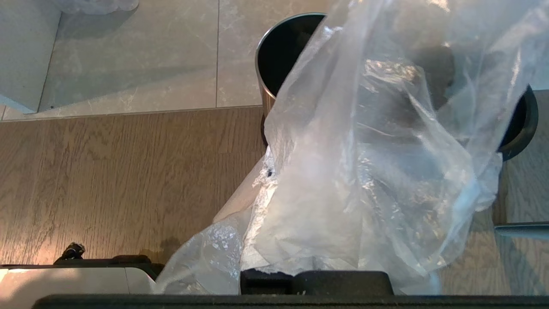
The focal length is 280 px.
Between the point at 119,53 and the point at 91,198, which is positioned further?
the point at 119,53

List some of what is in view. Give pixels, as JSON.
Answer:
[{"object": "clear crinkly plastic trash bag", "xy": [364, 171]}]

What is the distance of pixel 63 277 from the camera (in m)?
0.438

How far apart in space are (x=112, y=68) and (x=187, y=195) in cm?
46.7

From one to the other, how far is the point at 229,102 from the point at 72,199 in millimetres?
480

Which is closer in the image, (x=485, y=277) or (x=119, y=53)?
(x=485, y=277)

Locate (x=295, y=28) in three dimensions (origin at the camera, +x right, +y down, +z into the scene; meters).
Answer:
(0.039, -0.234, 0.501)

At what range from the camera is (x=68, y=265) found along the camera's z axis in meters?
0.447

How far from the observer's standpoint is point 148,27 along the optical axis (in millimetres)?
871

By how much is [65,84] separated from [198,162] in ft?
1.588

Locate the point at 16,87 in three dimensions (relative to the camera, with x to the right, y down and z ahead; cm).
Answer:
(-68.5, -18.4, 73.0)

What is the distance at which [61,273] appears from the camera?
44.0 cm

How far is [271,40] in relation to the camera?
48.5cm

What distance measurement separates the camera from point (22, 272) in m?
0.437

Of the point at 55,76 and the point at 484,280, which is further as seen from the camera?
the point at 55,76

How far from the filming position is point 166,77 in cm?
81.2

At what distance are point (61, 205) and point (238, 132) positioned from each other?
0.494 meters

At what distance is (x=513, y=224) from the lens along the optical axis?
0.682 meters
